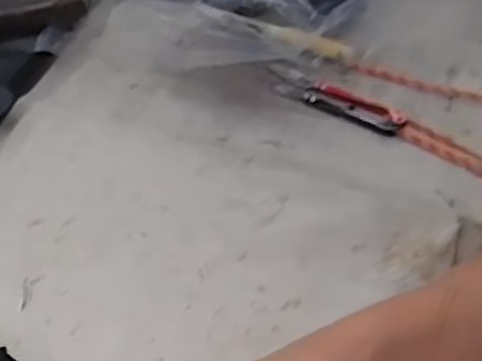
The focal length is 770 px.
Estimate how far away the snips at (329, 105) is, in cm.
51.0
